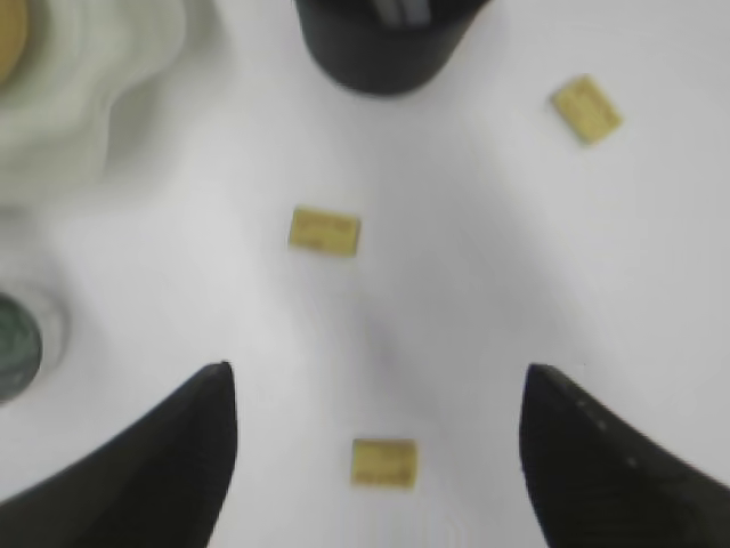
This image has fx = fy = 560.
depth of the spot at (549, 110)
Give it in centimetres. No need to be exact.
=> approx. 28 cm
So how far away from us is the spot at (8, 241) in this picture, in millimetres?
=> approx. 275 mm
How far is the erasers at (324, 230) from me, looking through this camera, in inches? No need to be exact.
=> approx. 11 in
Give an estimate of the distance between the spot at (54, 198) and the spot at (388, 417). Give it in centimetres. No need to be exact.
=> approx. 20 cm
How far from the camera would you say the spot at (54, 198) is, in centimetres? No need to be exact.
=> approx. 28 cm
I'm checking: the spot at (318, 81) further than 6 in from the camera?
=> yes
